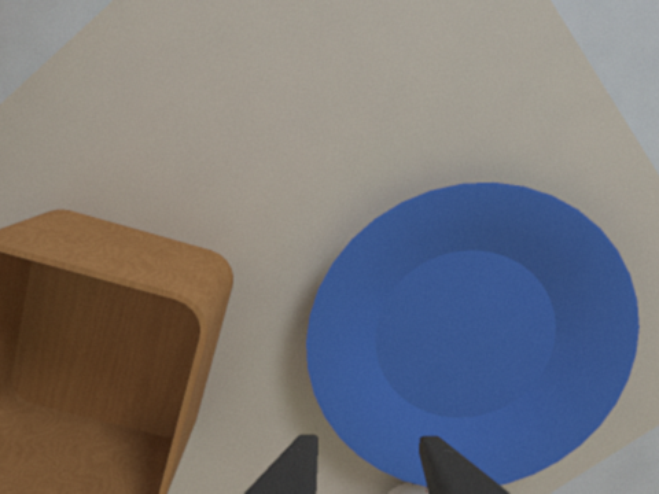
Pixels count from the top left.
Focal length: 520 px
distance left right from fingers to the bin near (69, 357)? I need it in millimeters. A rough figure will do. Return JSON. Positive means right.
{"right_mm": -171}
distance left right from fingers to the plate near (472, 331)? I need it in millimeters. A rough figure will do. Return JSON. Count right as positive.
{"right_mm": 78}
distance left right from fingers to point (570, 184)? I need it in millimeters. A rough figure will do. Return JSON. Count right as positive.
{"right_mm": 129}
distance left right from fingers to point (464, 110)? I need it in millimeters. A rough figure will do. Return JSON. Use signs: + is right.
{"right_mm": 65}
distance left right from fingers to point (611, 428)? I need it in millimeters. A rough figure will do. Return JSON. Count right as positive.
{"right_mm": 175}
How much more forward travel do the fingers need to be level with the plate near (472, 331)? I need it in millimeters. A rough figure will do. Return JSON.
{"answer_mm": 183}
